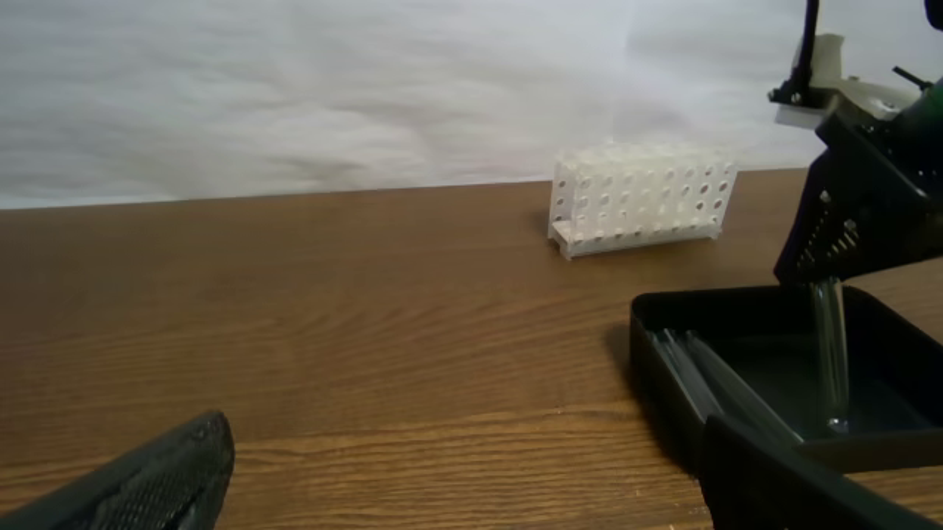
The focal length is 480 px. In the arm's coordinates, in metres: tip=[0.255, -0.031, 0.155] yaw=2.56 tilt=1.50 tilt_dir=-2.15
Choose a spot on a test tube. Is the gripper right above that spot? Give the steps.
Test tube: at (833, 346)
Where the gripper would land: below the picture
Offset right in the picture ≈ 0.220 m
Offset up in the picture ≈ 0.177 m
Picture right, in the arm's axes = (cos(yaw), sin(yaw)) = (cos(2.56), sin(2.56)) = (-0.836, 0.549)
Picture up, in the arm's axes = (-sin(yaw), cos(yaw)) = (-0.549, -0.836)
Move = offset right × picture right + offset up × picture up = 0.220 × (-0.836, 0.549) + 0.177 × (-0.549, -0.836) = (-0.281, -0.027) m
New position = tip + move = (0.255, -0.031) + (-0.281, -0.027) = (-0.026, -0.058) m
Distance to move = √((-0.281)² + (-0.027)²) = 0.282 m
Lined up (within 0.02 m)? 0.282 ≥ 0.02, so no
